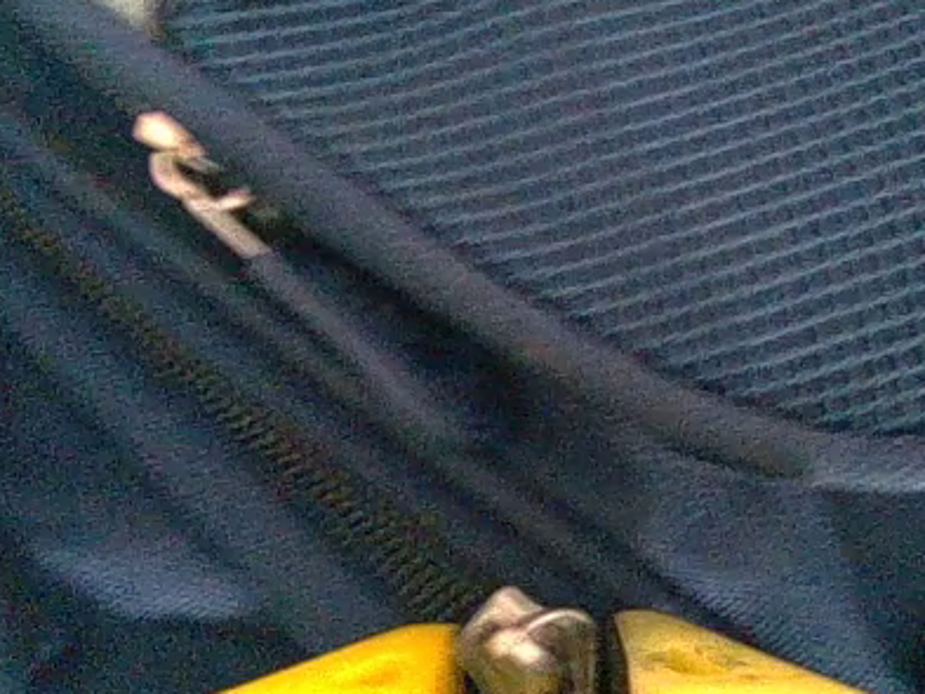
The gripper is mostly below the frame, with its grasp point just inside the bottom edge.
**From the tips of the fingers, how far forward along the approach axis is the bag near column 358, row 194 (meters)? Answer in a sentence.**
The bag lies ahead of the gripper tips, along the gripper axis, by 0.009 meters.

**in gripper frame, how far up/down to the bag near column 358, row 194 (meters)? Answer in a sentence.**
The up/down move of the end effector in its own frame that lines it up with the bag near column 358, row 194 is 0.047 meters up.

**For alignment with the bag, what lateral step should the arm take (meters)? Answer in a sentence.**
Measured left/right from the fingertips, the bag sits 0.015 meters left.

